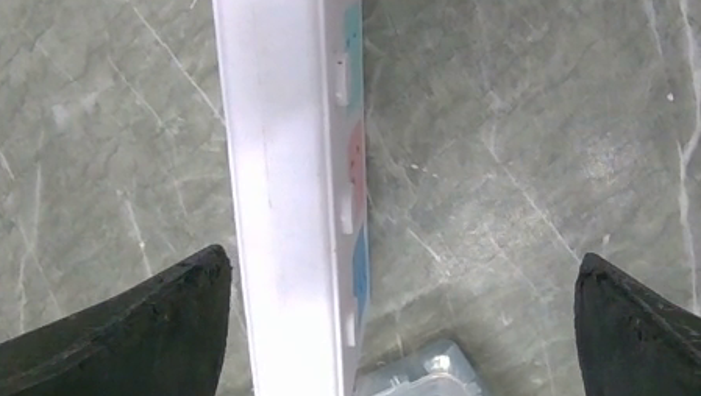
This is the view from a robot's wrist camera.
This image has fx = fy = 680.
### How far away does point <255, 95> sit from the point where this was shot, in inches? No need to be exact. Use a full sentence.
Relative to the camera, point <255, 95> sits at a depth of 7 inches.

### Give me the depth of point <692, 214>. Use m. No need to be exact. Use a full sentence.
The camera sees point <692, 214> at a depth of 0.25 meters.

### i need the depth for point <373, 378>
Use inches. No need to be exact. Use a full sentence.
Point <373, 378> sits 12 inches from the camera.

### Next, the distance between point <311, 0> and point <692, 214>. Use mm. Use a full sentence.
The Euclidean distance from point <311, 0> to point <692, 214> measures 176 millimeters.

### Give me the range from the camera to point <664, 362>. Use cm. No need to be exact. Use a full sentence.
Point <664, 362> appears at a camera distance of 9 centimeters.

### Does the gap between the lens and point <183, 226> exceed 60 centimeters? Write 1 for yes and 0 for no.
0

